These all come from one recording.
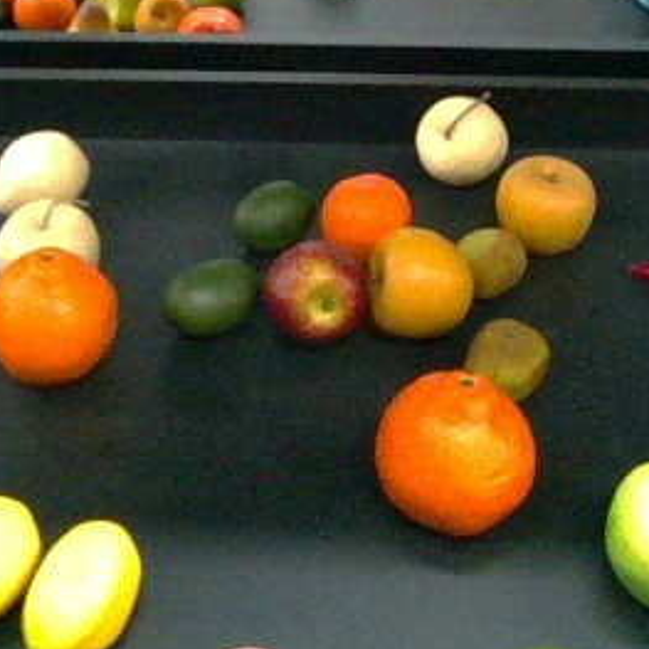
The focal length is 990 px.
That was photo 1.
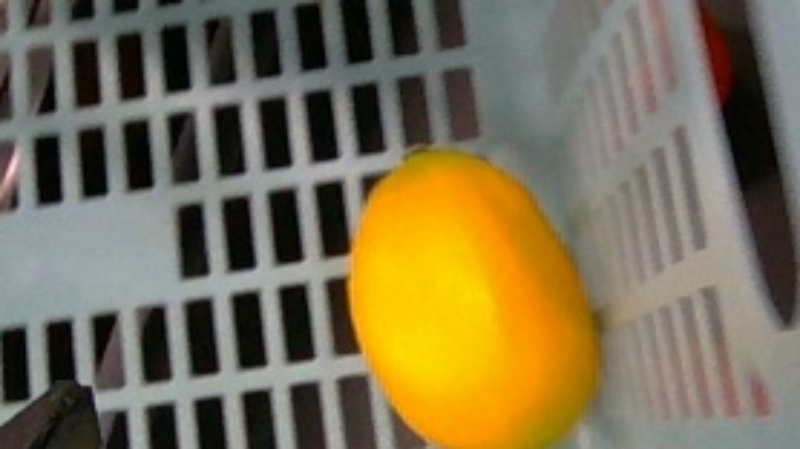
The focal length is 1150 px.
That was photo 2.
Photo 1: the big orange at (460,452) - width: 0.097 m.
